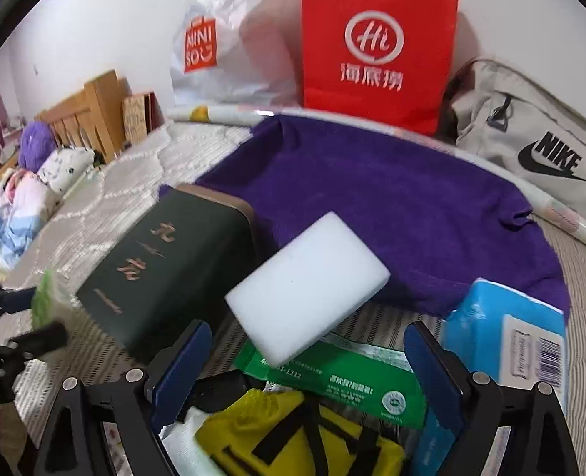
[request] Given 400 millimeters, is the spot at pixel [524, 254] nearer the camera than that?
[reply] Yes.
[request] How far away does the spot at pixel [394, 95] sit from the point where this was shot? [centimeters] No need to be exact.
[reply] 32 centimeters.
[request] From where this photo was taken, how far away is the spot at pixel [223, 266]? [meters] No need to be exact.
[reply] 0.15 meters.
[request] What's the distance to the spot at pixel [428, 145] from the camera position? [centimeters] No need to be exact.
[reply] 28 centimeters.
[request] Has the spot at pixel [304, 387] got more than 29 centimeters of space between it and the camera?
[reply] No.
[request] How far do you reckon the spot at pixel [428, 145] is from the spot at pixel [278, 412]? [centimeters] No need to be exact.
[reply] 32 centimeters.
